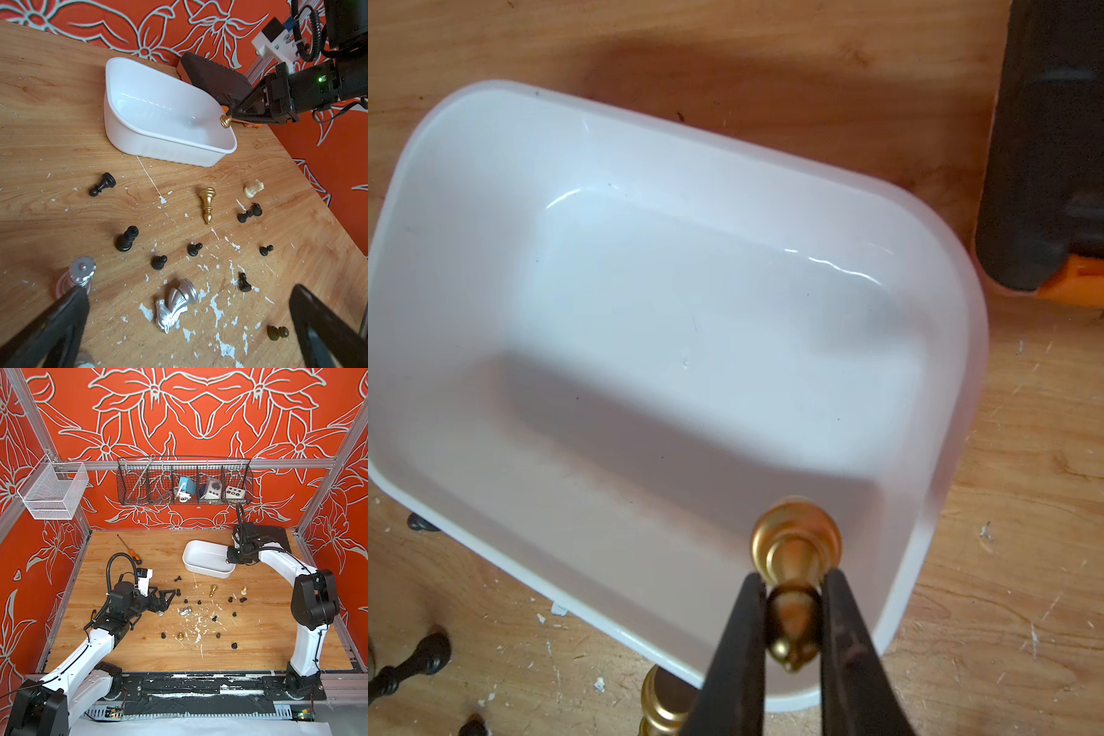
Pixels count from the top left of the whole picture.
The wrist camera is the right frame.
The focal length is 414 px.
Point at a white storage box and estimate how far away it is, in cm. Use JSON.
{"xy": [429, 383], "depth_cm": 20.5}
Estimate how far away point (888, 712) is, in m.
0.06
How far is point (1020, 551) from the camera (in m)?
0.18
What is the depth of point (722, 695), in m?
0.06
